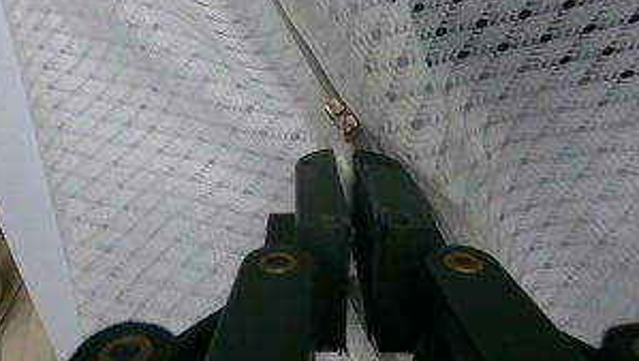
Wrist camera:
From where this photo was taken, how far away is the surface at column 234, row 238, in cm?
Maybe 13.1 centimeters.

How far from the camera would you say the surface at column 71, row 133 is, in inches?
5.3 inches.

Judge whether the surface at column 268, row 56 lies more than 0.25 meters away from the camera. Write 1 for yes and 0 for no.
0

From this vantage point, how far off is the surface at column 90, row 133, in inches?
It's 5.3 inches away.

